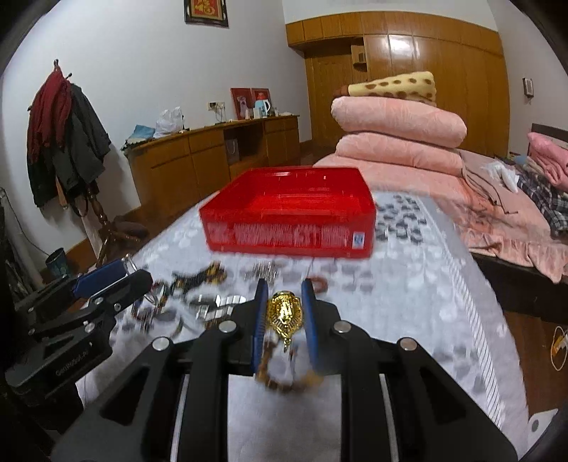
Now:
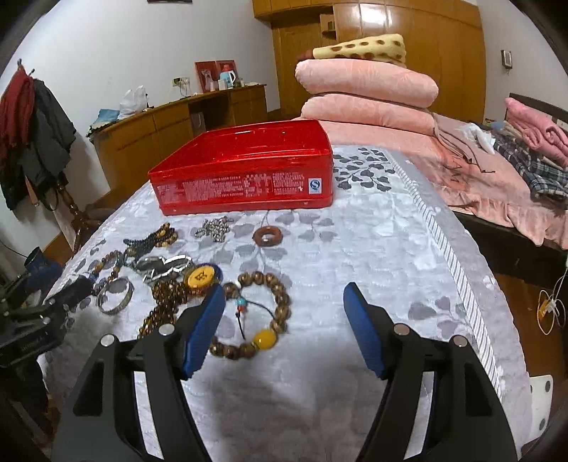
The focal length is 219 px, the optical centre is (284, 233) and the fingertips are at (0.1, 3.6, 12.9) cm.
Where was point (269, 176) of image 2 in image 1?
[318, 228]
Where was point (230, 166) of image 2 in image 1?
[284, 217]
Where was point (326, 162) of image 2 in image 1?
[370, 217]
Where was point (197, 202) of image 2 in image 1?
[246, 244]
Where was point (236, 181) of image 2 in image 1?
[286, 230]
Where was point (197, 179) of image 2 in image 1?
[249, 223]
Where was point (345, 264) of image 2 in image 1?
[382, 314]
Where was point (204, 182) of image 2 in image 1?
[256, 227]
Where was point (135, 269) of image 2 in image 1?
[184, 302]
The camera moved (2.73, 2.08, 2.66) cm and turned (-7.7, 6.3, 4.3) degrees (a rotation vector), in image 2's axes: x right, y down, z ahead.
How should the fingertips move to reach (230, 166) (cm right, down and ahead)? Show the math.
In image 1: (284, 217)
Lens distortion: too large to triangulate
Depth ≈ 23.3 cm
Right of the camera ≈ -6.1 cm
Down from the camera ≈ -7.5 cm
Offset = (right, down, depth) - fingertips = (-6.1, -7.5, 23.3) - (0.1, 3.6, 12.9) = (-6.2, -11.1, 10.4) cm
Between the fingers? no
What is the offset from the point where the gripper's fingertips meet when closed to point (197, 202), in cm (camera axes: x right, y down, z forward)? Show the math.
In image 1: (246, 244)
Lens distortion: too large to triangulate
Depth ≈ 26.7 cm
Right of the camera ≈ -11.4 cm
Down from the camera ≈ -4.0 cm
Offset = (right, down, depth) - fingertips = (-11.4, -4.0, 26.7) - (0.1, 3.6, 12.9) = (-11.5, -7.6, 13.8) cm
Between the fingers? no
